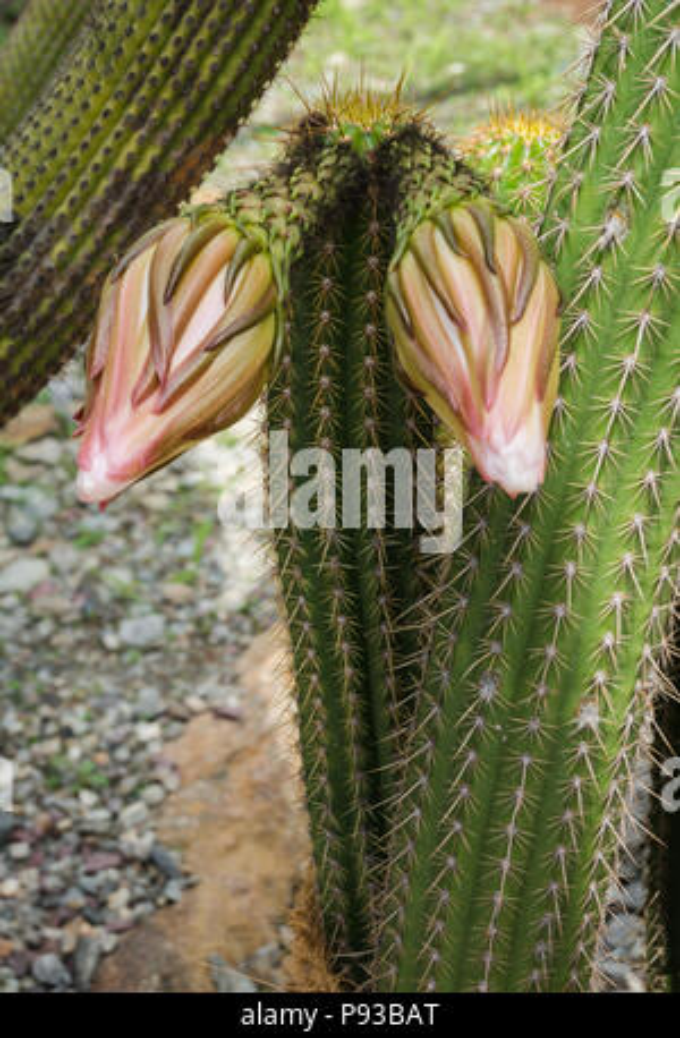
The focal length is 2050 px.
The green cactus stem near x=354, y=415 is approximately 54 mm in width.
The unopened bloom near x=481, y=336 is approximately 44 mm in width.
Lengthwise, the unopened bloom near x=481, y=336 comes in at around 80 mm.
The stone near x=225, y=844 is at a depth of 920 mm.
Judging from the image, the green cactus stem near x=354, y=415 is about 297 mm long.
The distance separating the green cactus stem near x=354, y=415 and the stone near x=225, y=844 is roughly 298 mm.
